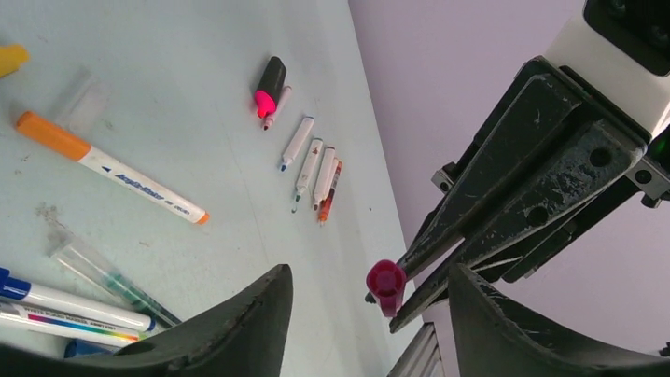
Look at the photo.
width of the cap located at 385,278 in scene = 1.7 cm
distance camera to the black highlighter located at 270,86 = 41.1 cm
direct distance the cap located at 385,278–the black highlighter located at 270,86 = 31.2 cm
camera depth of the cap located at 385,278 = 17.1 cm
